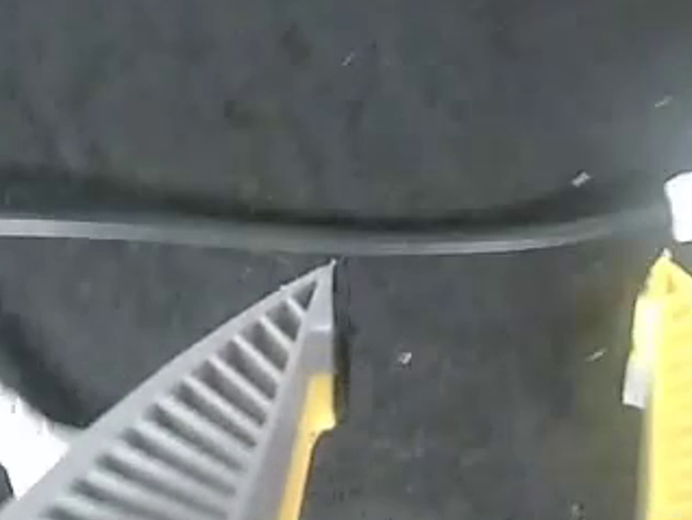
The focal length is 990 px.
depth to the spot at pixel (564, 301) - 7.6 inches
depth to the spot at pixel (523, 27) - 6.6 inches
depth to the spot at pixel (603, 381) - 7.9 inches
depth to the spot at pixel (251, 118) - 7.0 inches
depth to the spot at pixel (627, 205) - 7.1 inches
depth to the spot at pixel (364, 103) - 6.9 inches
